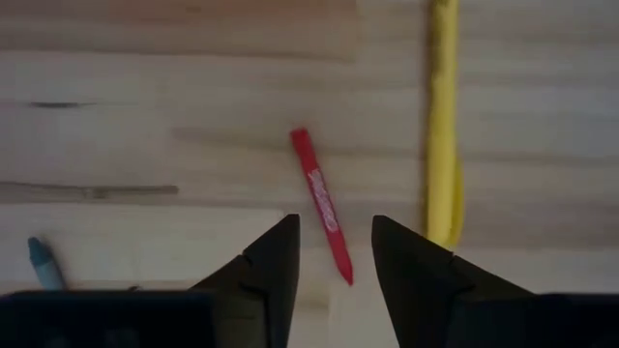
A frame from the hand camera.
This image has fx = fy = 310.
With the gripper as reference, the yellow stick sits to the right.
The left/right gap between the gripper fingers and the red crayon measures 0.5 centimetres left.
